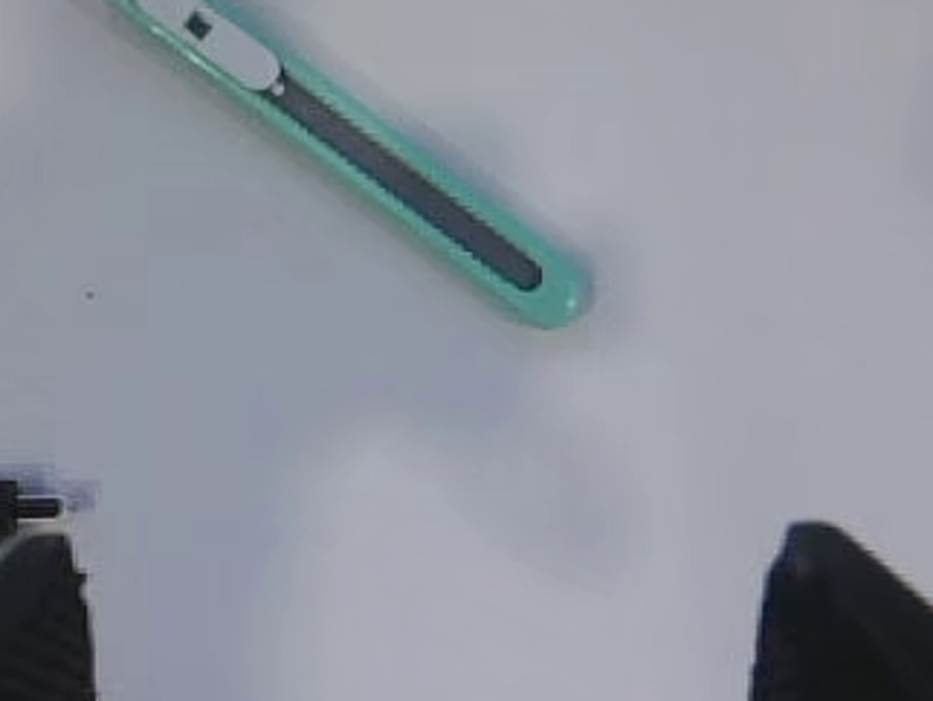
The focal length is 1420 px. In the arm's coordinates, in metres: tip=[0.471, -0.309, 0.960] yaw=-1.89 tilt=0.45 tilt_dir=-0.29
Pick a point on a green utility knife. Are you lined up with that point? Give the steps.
Green utility knife: pixel (479, 238)
Spot straight below the gripper: (412, 418)
Gap right in the picture: about 0.014 m
Gap up in the picture: about 0.037 m
Picture right, in the arm's axes = (cos(yaw), sin(yaw)) = (cos(-1.89), sin(-1.89)) = (-0.314, -0.949)
Picture up, in the arm's axes = (-sin(yaw), cos(yaw)) = (0.949, -0.314)
Move = gap right * picture right + gap up * picture up = 0.014 * (-0.314, -0.949) + 0.037 * (0.949, -0.314) = (0.031, -0.025) m
Target = tip + move = (0.471, -0.309) + (0.031, -0.025) = (0.502, -0.334) m
Length of the move = sqrt(0.031^2 + (-0.025)^2) = 0.040 m
Lined up (within 0.02 m)? 0.040 >= 0.02, so no
